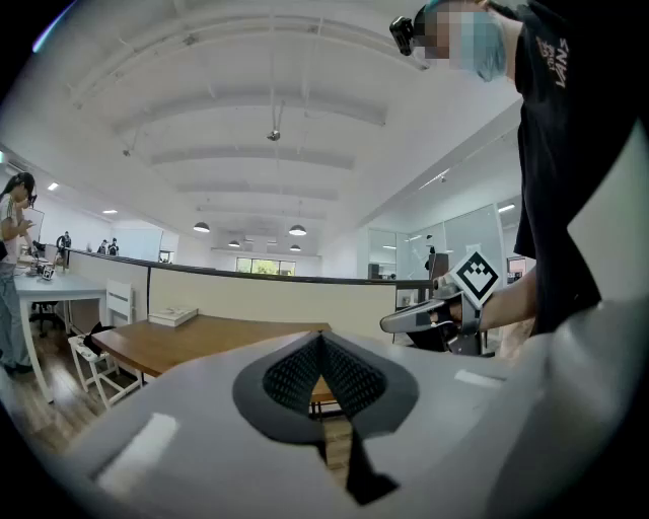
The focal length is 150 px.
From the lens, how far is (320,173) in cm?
364.9

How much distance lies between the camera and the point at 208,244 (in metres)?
5.14

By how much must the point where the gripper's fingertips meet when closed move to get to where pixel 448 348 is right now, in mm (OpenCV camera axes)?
(185, 85, 62)

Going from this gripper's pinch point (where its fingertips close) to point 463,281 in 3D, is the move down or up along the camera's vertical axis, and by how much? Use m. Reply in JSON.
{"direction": "up", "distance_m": 0.020}

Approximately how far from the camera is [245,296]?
2.802ft

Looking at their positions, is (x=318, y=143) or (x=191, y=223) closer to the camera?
(x=318, y=143)

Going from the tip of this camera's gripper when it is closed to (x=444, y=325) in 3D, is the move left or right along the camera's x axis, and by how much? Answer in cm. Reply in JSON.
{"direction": "right", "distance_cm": 16.6}

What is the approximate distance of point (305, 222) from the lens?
589.2 cm

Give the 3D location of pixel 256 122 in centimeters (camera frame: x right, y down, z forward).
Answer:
(-120.6, -249.3, 214.3)

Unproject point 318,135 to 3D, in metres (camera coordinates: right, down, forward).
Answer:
(-0.052, -2.421, 2.564)

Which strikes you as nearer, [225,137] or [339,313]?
[339,313]

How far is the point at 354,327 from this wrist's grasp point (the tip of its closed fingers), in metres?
0.97

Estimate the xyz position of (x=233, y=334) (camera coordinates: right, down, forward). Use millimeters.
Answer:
(-412, 362, 617)

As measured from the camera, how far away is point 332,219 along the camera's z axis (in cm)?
531.9

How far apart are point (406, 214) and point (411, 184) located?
2458 mm

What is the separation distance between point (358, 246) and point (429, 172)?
2.58 metres

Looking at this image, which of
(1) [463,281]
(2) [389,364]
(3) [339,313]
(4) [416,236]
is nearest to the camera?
(2) [389,364]

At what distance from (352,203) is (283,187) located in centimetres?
207.0

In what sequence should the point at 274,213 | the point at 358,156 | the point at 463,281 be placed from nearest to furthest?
the point at 463,281 < the point at 358,156 < the point at 274,213

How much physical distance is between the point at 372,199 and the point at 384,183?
452mm

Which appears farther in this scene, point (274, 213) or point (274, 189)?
point (274, 213)

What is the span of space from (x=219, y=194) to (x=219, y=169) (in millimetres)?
1077

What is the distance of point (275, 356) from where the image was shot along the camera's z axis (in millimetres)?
67

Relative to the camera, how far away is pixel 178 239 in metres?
4.05

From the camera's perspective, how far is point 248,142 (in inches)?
103.43

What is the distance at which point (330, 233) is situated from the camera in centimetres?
538.5

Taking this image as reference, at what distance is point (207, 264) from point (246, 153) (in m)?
4.25
